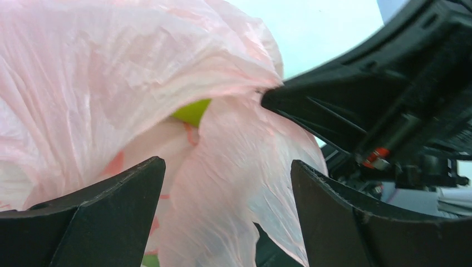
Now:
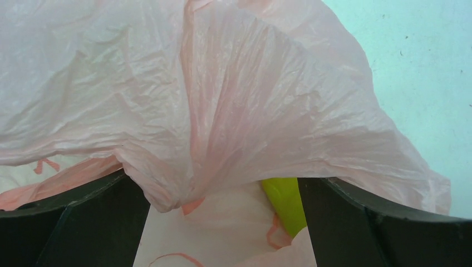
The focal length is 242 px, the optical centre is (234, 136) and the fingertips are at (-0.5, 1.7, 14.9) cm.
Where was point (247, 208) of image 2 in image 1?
[160, 133]
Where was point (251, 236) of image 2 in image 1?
[179, 148]
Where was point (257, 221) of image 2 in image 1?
[175, 136]
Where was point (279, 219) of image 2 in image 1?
[189, 124]
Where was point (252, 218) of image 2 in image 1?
[171, 137]
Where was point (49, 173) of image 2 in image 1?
out of view
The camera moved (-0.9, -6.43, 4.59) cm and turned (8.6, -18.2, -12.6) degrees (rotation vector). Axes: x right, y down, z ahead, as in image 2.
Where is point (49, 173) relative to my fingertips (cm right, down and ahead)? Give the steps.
Same point in image 1: out of view, so can't triangulate
Estimated depth ≈ 21.2 cm
Right of the camera ≈ -16.5 cm
Down from the camera ≈ 3.3 cm
Offset = (right, down, depth) − fingertips = (-16.5, 3.3, 21.2) − (-0.5, 1.7, 14.9) = (-16.0, 1.6, 6.3) cm
Between the fingers? no
